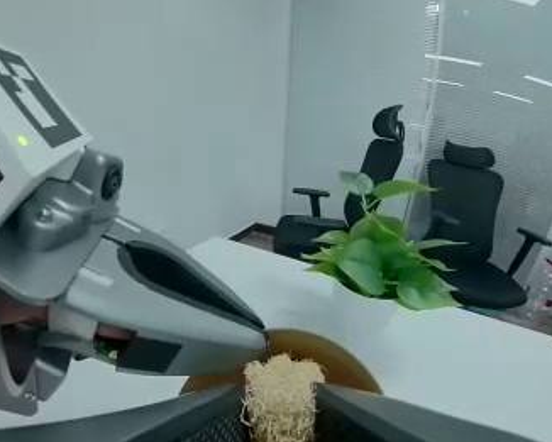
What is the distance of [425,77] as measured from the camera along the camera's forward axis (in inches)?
57.60

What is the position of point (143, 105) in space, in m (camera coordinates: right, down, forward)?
(-0.661, -0.590, 1.185)

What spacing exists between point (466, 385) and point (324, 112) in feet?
6.429

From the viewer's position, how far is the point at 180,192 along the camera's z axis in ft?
5.041

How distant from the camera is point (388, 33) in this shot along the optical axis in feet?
4.899

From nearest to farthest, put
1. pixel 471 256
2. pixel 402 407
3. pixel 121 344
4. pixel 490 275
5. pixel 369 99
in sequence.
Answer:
1. pixel 402 407
2. pixel 121 344
3. pixel 490 275
4. pixel 471 256
5. pixel 369 99

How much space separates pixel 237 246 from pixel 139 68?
111.0 centimetres

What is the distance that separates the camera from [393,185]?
0.311m

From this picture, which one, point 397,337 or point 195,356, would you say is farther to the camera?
point 397,337

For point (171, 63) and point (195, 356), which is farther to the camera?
point (171, 63)

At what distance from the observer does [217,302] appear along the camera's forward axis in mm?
138

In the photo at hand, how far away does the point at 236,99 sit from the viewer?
1685 mm

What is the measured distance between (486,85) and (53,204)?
2038 millimetres

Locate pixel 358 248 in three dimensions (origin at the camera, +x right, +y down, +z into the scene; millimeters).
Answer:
(87, 27, 261)

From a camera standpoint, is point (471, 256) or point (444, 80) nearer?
point (471, 256)

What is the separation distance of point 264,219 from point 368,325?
81.71 inches

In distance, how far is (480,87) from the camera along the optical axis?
129.6 centimetres

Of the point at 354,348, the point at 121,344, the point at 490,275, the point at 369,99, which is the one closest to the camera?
the point at 121,344

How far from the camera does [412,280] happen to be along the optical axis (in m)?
0.273

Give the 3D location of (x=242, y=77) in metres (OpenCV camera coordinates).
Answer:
(-0.227, -0.985, 1.667)

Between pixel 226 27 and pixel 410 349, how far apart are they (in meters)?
1.878

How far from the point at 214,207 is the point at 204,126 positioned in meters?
0.560

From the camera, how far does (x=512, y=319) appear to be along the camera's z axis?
1.334 meters
